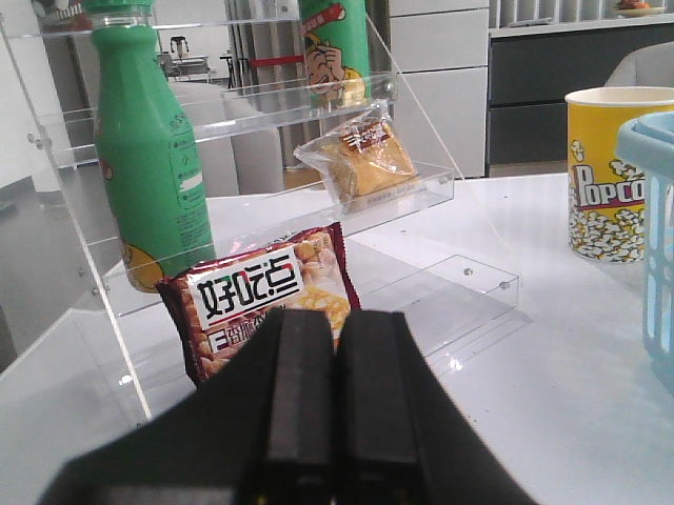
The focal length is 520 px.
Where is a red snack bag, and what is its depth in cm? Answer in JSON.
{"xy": [262, 295], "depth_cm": 36.1}
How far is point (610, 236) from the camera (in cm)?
56.5
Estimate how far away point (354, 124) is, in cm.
48.7
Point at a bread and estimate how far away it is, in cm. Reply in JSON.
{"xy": [362, 158], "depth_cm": 46.5}
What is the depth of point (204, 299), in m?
0.340
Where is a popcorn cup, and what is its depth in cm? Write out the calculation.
Location: (611, 173)
Opposite edges: (619, 87), (619, 262)
Size in pixels = 262 - 87 = 175 px
Actual size ≈ 19.6 cm
Distance from the camera = focal length × actual size / size in pixels = 520 × 19.6 / 175 = 58.2 cm
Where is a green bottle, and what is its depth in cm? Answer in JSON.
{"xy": [146, 158], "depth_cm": 34.2}
